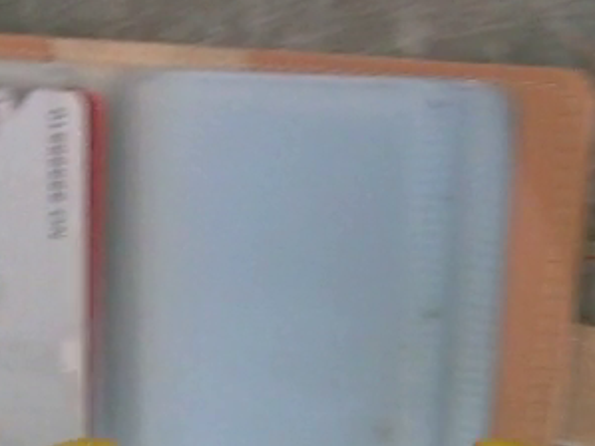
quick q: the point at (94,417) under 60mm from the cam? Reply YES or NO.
NO.
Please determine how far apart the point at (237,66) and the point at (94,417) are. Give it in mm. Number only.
75
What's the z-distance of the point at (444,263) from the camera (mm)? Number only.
127
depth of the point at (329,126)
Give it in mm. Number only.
128
